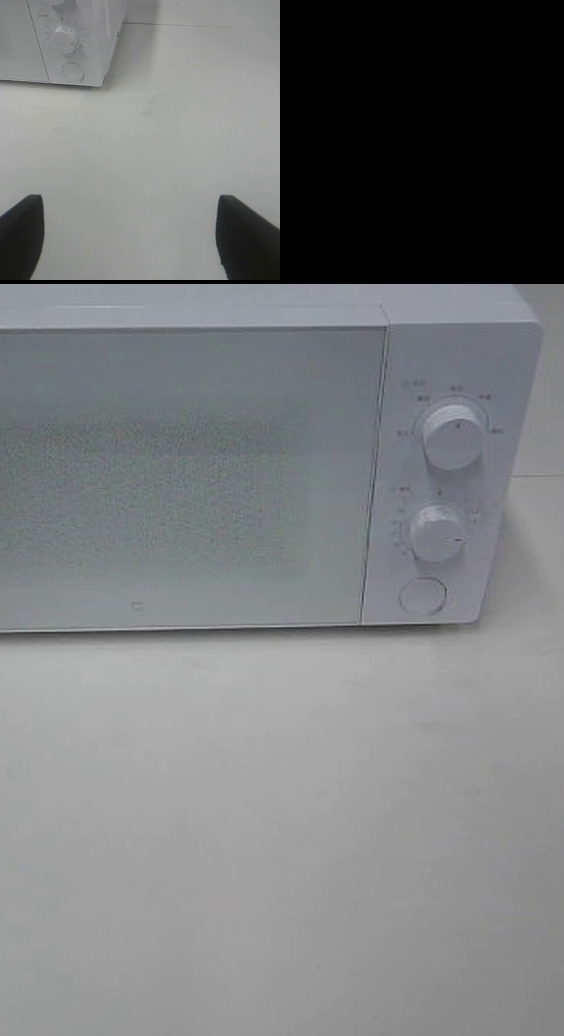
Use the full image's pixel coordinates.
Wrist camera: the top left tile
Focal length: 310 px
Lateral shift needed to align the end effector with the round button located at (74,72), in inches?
left: 3.4 in
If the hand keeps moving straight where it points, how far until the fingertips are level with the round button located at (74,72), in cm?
41.6 cm
